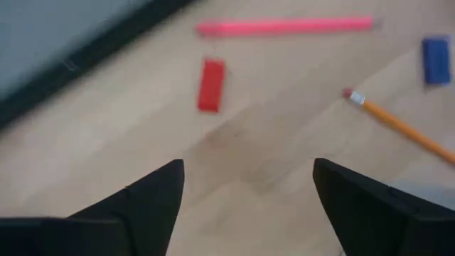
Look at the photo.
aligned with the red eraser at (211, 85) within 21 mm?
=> No
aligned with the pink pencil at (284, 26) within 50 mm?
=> No
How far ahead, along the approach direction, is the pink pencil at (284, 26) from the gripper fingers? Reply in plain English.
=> The along-axis distance from the fingertips to the pink pencil at (284, 26) works out to 148 mm.
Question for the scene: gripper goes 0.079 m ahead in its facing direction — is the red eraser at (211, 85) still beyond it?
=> Yes
